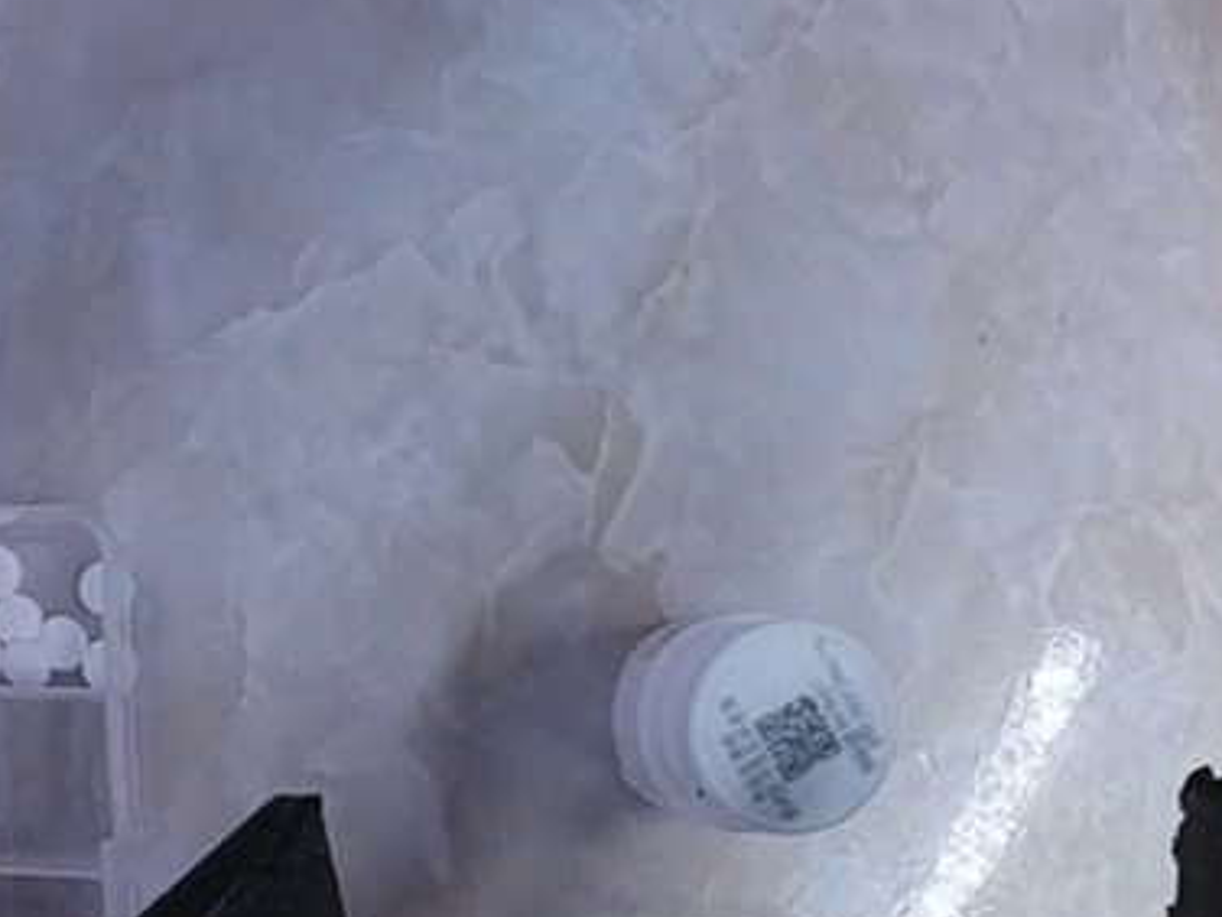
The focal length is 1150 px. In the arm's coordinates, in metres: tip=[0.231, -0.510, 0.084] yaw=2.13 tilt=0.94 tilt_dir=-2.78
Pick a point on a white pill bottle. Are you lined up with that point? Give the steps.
White pill bottle: at (752, 723)
Spot straight below the gripper: (634, 842)
Gap right in the image ~ 0.005 m
Gap up in the image ~ 0.014 m
Image right, in the arm's axes = (cos(yaw), sin(yaw)) = (cos(2.13), sin(2.13)) = (-0.531, 0.848)
Image up, in the arm's axes = (-sin(yaw), cos(yaw)) = (-0.848, -0.531)
Move = gap right * image right + gap up * image up = 0.005 * (-0.531, 0.848) + 0.014 * (-0.848, -0.531) = (-0.015, -0.003) m
Goal = tip + move = (0.231, -0.510) + (-0.015, -0.003) = (0.216, -0.513) m
Distance to move = sqrt((-0.015)**2 + (-0.003)**2) = 0.015 m
Lined up (within 0.02 m)? 0.015 < 0.02, so yes
